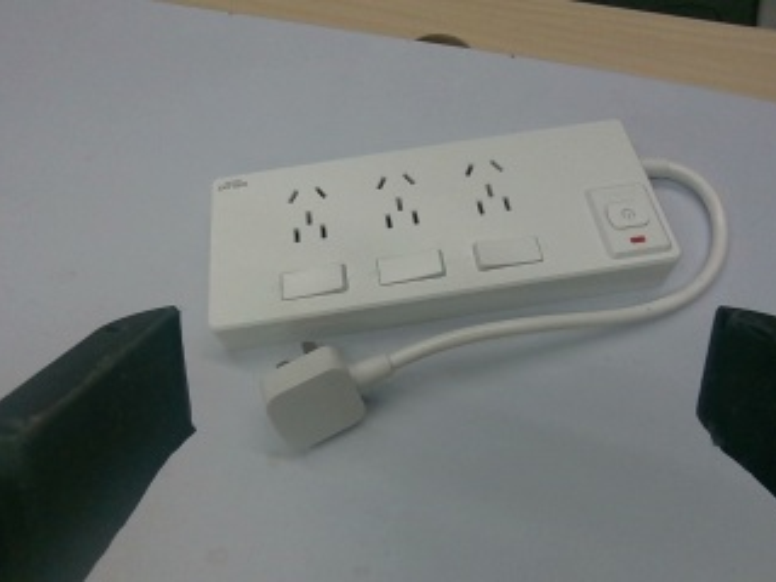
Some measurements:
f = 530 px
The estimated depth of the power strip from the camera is 245 mm.
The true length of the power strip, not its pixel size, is 209 mm.
